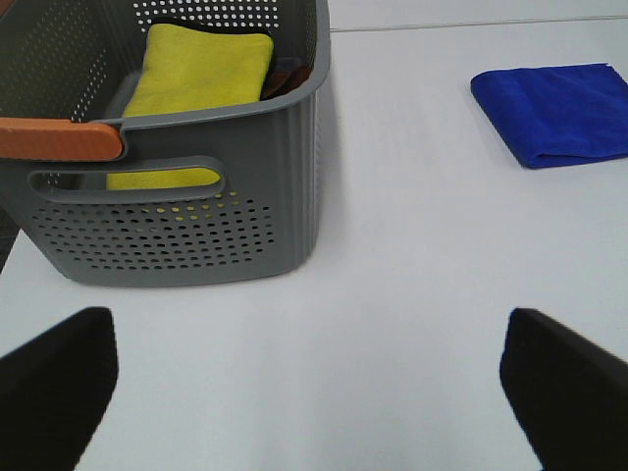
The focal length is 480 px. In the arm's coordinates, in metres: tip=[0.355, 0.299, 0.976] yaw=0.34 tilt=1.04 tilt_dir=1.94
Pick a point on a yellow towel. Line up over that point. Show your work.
Yellow towel: at (201, 74)
Spot straight below the gripper: below the image
Gap right in the image ≈ -0.116 m
Gap up in the image ≈ 0.365 m
Image right, in the arm's axes = (cos(yaw), sin(yaw)) = (cos(0.34), sin(0.34)) = (0.943, 0.333)
Image up, in the arm's axes = (-sin(yaw), cos(yaw)) = (-0.333, 0.943)
Move = gap right * image right + gap up * image up = -0.116 * (0.943, 0.333) + 0.365 * (-0.333, 0.943) = (-0.231, 0.306) m
Target = tip + move = (0.355, 0.299) + (-0.231, 0.306) = (0.124, 0.605) m
Distance to move = sqrt((-0.231)^2 + 0.306^2) = 0.383 m
Lined up already (within 0.02 m)? 0.383 >= 0.02, so no
